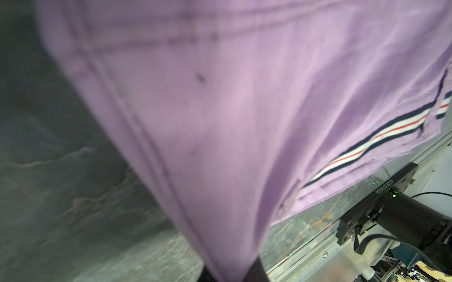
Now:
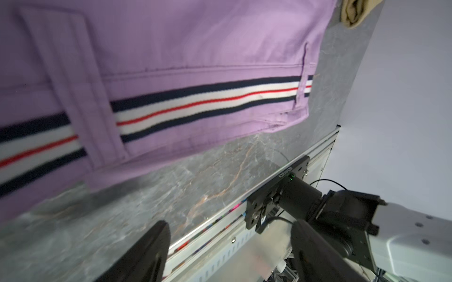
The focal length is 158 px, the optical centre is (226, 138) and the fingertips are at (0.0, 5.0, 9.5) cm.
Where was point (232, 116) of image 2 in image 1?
[352, 165]
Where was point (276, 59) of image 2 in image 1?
[408, 96]
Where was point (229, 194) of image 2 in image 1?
[327, 219]
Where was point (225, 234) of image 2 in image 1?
[317, 249]
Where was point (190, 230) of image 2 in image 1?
[293, 251]
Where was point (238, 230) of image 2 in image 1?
[330, 245]
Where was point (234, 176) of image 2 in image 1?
[333, 204]
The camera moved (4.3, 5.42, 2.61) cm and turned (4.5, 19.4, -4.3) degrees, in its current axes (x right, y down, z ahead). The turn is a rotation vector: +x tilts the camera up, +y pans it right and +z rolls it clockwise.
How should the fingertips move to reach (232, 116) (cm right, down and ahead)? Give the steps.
Match in image 1: (352, 165)
Lens distortion: small
With the camera's turn undone = (352, 165) rotated by (-4.5, -19.4, 4.3) degrees = (280, 178)
Parallax in y = 178 - 116 = 62 px
Pixels from centre = 178 - 138 = 40 px
Depth = (focal length · move down - pixels from centre · move ahead) / parallax = (158 · 5.42 - 40 · 2.61) / 62 = (856.36 - 104.4) / 62 = 751.96 / 62 = 12.1 cm
Right of the camera = (x - centre x) · depth / focal length = (232 - 226) · 12.1 / 158 = 0.5 cm
Down from the camera = (y - centre y) · depth / focal length = (116 - 138) · 12.1 / 158 = -1.7 cm
Offset = (right, down, depth) - fingertips = (0.5, -1.7, 12.1) - (0.0, 5.0, 9.5) = (0.5, -6.7, 2.6) cm
Between the fingers? no
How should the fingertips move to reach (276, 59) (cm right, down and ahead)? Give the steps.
Match in image 1: (408, 96)
Lens distortion: small
With the camera's turn undone = (408, 96) rotated by (-4.5, -19.4, 4.3) degrees = (316, 126)
Parallax in y = 126 - 59 = 67 px
Pixels from centre = 126 - 138 = -12 px
Depth = (focal length · move down - pixels from centre · move ahead) / parallax = (158 · 5.42 - (-12) · 2.61) / 67 = (856.36 - (-31.32)) / 67 = 887.68 / 67 = 13.2 cm
Right of the camera ≈ 4.2 cm
Down from the camera ≈ -6.2 cm
Offset = (right, down, depth) - fingertips = (4.2, -6.2, 13.2) - (0.0, 5.0, 9.5) = (4.2, -11.2, 3.7) cm
Between the fingers? no
